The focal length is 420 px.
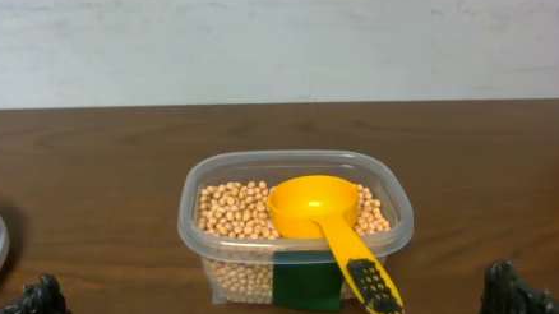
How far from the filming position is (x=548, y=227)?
0.395 m

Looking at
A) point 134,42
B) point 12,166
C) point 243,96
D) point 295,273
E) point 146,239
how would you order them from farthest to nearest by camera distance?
point 243,96
point 134,42
point 12,166
point 146,239
point 295,273

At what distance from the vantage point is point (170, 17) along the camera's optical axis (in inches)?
21.74

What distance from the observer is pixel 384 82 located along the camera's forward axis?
633mm

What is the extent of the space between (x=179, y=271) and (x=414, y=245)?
20.3 cm

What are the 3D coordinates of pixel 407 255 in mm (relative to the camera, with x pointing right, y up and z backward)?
(109, -84, -354)

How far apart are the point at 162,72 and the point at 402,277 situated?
0.427 metres

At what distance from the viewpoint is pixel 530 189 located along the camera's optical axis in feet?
1.477

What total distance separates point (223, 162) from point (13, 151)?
1.048 feet

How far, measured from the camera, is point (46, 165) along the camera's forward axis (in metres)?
0.466

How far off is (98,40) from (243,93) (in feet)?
0.692

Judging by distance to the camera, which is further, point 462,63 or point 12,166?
point 462,63

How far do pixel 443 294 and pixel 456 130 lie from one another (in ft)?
1.006

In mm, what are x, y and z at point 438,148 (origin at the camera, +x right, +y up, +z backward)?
(197, 10, -523)

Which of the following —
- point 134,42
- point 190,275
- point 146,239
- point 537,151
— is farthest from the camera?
point 134,42

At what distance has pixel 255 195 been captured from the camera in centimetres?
33.1

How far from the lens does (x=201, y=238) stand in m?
0.259

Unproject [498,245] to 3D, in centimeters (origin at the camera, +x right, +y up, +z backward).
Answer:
(19.4, -7.9, -37.0)

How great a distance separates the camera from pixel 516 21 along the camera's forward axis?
60.9 centimetres

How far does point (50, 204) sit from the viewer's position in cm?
40.2

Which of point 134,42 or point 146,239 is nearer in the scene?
point 146,239

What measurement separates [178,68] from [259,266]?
1.314 feet

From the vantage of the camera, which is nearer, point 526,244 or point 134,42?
point 526,244
